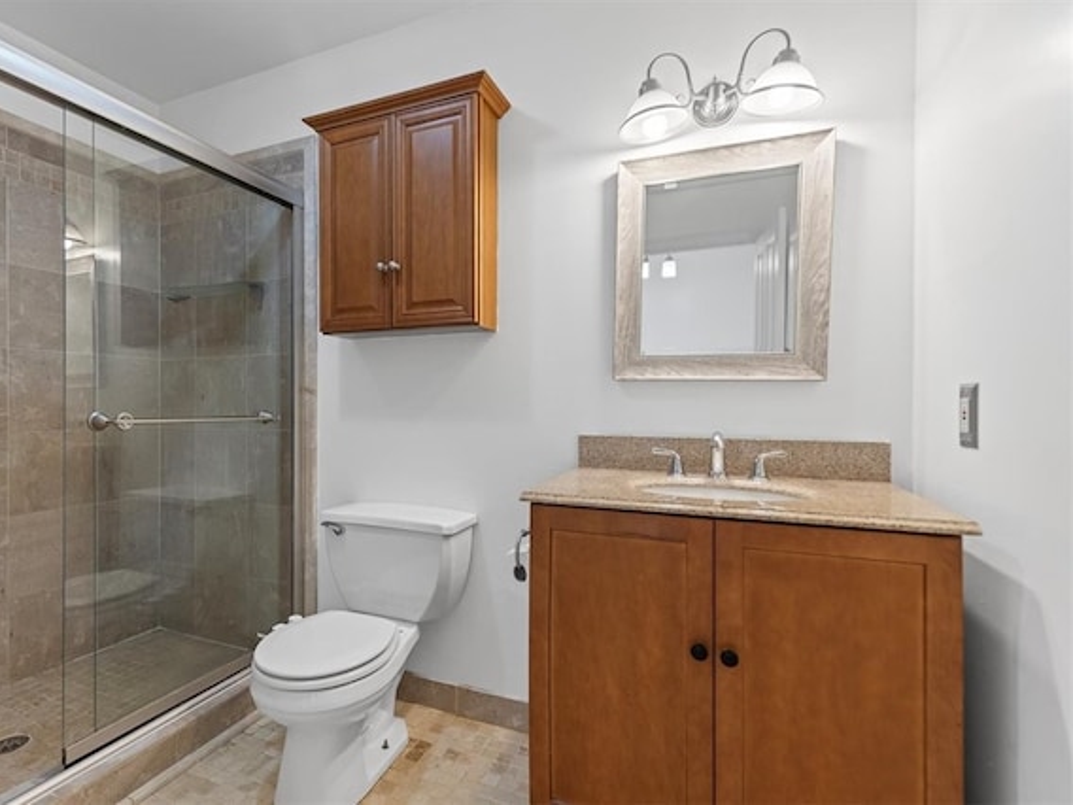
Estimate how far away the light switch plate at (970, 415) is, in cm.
114.5
